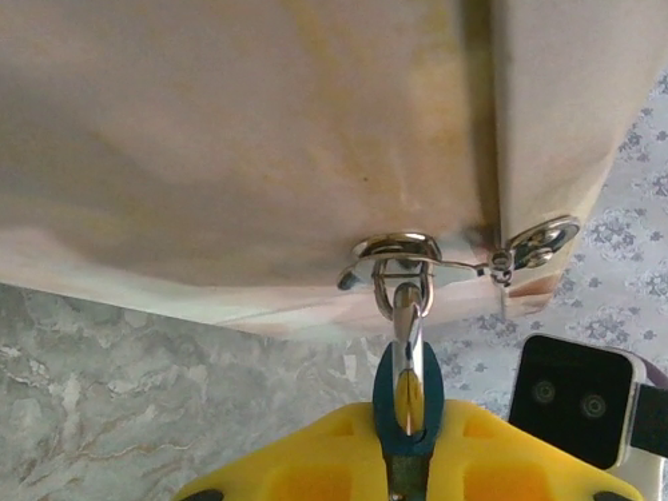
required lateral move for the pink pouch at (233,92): left
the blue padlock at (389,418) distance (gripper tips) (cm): 1.4
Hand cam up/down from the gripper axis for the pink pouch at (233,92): up
